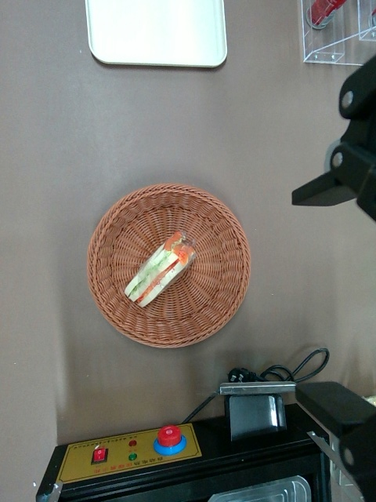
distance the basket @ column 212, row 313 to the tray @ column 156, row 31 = 552 mm
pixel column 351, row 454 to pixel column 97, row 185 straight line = 556 mm
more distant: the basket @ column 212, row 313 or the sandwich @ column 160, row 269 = the basket
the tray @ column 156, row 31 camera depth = 582 mm
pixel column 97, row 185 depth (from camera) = 569 mm
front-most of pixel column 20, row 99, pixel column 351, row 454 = pixel column 351, row 454
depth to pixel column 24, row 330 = 549 mm
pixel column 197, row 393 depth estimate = 614 mm
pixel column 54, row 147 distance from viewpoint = 553 mm
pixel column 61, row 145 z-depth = 555 mm
